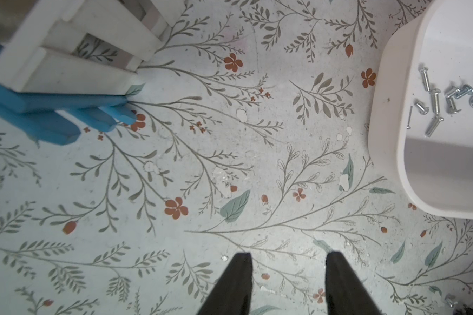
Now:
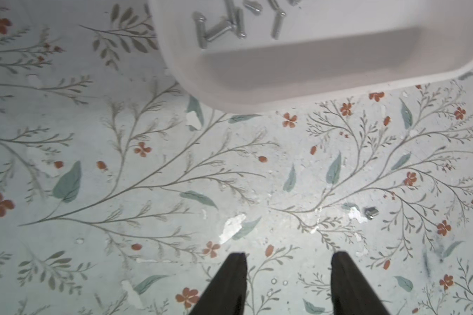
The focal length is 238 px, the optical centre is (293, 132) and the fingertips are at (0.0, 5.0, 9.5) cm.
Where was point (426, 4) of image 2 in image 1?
out of view
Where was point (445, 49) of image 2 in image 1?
out of view
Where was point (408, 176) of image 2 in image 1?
out of view
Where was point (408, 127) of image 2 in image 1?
out of view
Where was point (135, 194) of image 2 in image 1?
[280, 231]
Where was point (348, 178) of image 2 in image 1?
[441, 265]
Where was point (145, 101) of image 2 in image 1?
[314, 156]
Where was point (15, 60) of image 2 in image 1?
[234, 94]
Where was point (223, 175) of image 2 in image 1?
[350, 235]
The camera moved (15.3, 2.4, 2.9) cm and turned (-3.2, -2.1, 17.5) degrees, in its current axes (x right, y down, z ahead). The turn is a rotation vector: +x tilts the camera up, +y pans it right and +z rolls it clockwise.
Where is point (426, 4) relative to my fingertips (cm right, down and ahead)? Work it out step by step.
Same point in image 1: out of view, so can't triangulate
Estimated depth: about 23.0 cm
Right of the camera: about 13.0 cm
Down from the camera: about -11.6 cm
From the fingertips = (right, down, depth) - fingertips = (13.0, -11.6, 23.0) - (0.0, 5.0, 9.5) = (13.0, -16.6, 13.5) cm
Between the fingers? no
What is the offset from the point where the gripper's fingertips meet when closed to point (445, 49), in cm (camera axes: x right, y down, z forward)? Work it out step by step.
Same point in image 1: out of view, so can't triangulate
Estimated depth: about 22.3 cm
Right of the camera: about 14.3 cm
Down from the camera: about -7.3 cm
From the fingertips = (right, down, depth) - fingertips = (14.3, -7.3, 22.3) - (0.0, 5.0, 9.5) = (14.3, -12.3, 12.8) cm
Between the fingers? no
